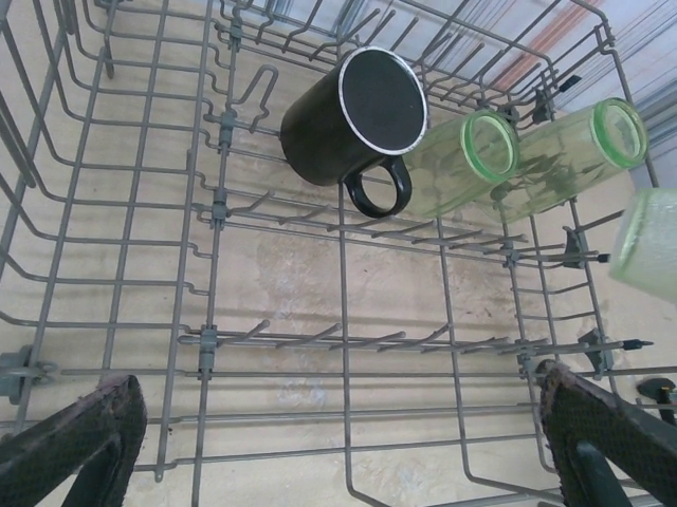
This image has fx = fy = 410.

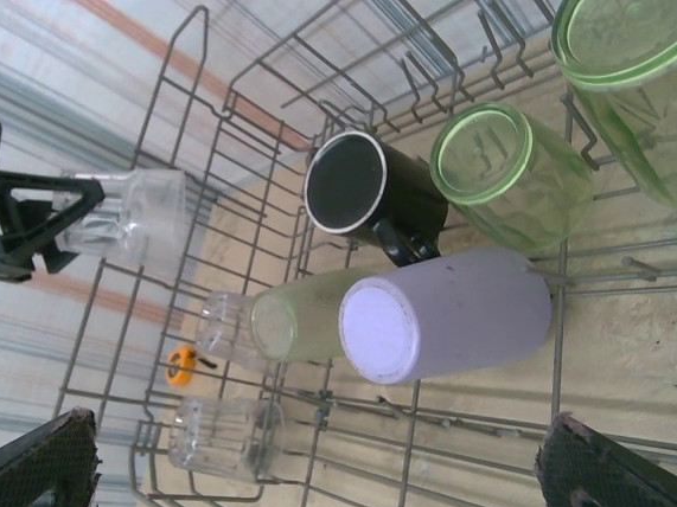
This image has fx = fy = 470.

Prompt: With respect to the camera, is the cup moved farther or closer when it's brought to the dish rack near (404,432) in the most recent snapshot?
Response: farther

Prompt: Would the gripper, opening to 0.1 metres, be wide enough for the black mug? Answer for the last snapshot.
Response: Yes

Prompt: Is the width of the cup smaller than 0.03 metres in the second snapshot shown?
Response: No

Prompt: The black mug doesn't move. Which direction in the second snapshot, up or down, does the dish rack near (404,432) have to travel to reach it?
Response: up

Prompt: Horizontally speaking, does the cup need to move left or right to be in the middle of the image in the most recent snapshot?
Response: left

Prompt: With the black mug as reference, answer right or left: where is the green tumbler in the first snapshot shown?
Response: right

